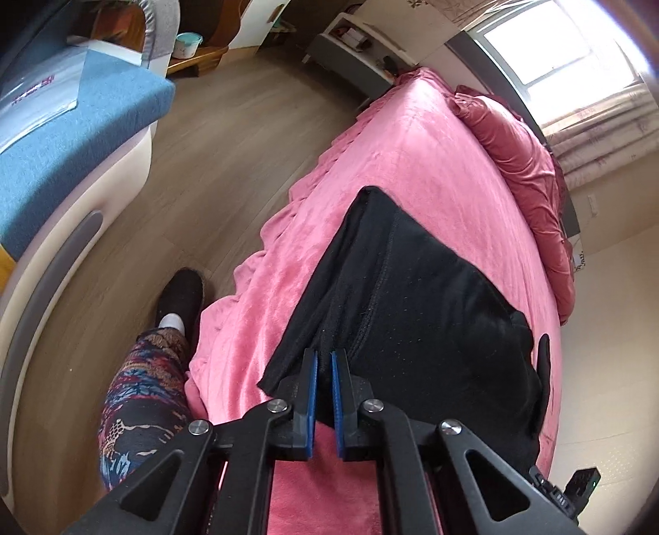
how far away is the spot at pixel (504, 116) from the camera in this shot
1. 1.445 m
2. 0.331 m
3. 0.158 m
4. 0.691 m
4.
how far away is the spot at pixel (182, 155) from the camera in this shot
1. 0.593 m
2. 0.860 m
1.
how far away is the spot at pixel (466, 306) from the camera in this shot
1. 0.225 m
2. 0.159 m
1.
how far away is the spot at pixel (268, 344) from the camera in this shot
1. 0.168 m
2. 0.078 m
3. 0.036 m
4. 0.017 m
1.
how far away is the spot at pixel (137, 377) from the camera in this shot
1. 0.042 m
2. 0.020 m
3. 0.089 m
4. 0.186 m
4.
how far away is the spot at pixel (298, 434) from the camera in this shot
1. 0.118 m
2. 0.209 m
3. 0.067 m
3.
